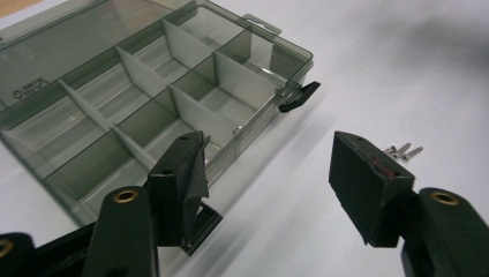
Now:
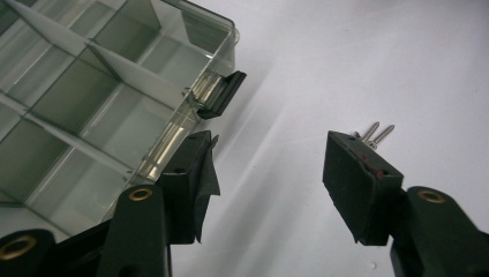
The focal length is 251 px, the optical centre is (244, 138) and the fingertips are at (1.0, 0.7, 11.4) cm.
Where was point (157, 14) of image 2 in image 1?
[251, 46]
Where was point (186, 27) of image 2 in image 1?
[271, 56]
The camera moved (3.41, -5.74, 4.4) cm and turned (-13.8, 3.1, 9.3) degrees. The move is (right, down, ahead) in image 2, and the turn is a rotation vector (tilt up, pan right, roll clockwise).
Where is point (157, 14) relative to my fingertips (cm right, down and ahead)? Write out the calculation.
In image 1: (251, 46)
Lens distortion: small
Without the rotation = (251, 46) rotated by (13.8, -3.1, -9.3) degrees = (215, -30)
Parallax in x = 215 − 157 = 58 px
Pixels from centre = 215 − 244 = -29 px
Depth = (focal length × move right − pixels from centre × move ahead) ÷ parallax = (251 × 3.41 − (-29) × 4.4) ÷ 58 = (855.91 − (-127.6)) ÷ 58 = 983.51 ÷ 58 = 17.0 cm
Right of the camera = (x − centre x) × depth ÷ focal length = (157 − 244) × 17.0 ÷ 251 = -5.9 cm
Down from the camera = (y − centre y) × depth ÷ focal length = (14 − 138) × 17.0 ÷ 251 = -8.4 cm
Offset = (right, down, depth) − fingertips = (-5.9, -8.4, 17.0) − (1.0, 0.7, 11.4) = (-6.9, -9.1, 5.6) cm
If I closed now, would that point be between the fingertips? no
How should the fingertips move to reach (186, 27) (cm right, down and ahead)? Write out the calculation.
In image 1: (271, 56)
Lens distortion: small
Without the rotation = (271, 56) rotated by (13.8, -3.1, -9.3) degrees = (239, -20)
Parallax in x = 239 − 186 = 53 px
Pixels from centre = 239 − 244 = -5 px
Depth = (focal length × move right − pixels from centre × move ahead) ÷ parallax = (251 × 3.41 − (-5) × 4.4) ÷ 53 = (855.91 − (-22)) ÷ 53 = 877.91 ÷ 53 = 16.6 cm
Right of the camera = (x − centre x) × depth ÷ focal length = (186 − 244) × 16.6 ÷ 251 = -3.8 cm
Down from the camera = (y − centre y) × depth ÷ focal length = (27 − 138) × 16.6 ÷ 251 = -7.3 cm
Offset = (right, down, depth) − fingertips = (-3.8, -7.3, 16.6) − (1.0, 0.7, 11.4) = (-4.8, -8.0, 5.2) cm
If I closed now, would that point be between the fingertips? no
